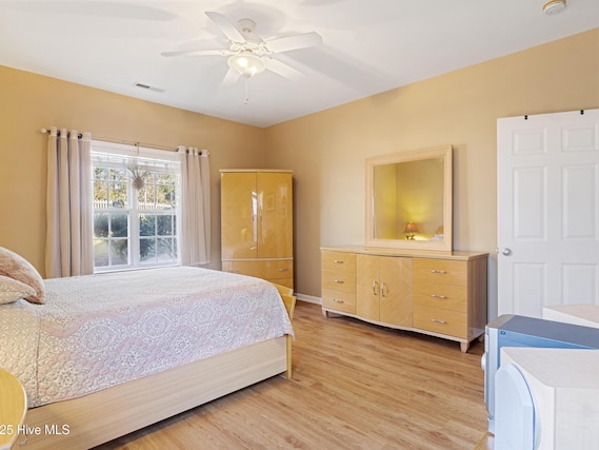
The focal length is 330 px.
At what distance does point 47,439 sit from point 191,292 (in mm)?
925

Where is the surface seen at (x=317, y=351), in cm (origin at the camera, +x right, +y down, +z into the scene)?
(17, 116, 303)

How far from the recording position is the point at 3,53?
300 centimetres

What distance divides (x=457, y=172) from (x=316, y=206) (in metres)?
1.99

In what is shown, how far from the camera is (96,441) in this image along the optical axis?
5.58ft

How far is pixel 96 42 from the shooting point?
2811mm

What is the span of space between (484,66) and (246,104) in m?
2.74

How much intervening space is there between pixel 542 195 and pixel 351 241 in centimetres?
217

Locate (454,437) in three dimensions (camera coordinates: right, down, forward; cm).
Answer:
(85, 116, 178)

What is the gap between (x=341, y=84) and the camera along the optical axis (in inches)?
145

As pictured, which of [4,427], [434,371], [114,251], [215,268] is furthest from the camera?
[215,268]

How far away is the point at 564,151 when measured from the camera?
2633 mm

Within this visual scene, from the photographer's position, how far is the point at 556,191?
2.67 metres

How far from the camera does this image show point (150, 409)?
74.3 inches

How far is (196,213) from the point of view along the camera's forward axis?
446 centimetres

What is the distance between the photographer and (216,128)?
15.7 feet

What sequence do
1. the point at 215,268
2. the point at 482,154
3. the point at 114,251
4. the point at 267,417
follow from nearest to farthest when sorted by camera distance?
the point at 267,417 < the point at 482,154 < the point at 114,251 < the point at 215,268

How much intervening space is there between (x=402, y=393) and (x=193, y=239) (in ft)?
10.5

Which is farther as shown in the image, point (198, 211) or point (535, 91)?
point (198, 211)

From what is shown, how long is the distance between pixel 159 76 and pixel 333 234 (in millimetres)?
2749

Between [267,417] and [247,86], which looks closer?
[267,417]

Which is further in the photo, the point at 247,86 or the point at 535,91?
the point at 247,86

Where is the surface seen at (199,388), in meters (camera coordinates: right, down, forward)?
(-0.62, 1.01, 2.08)
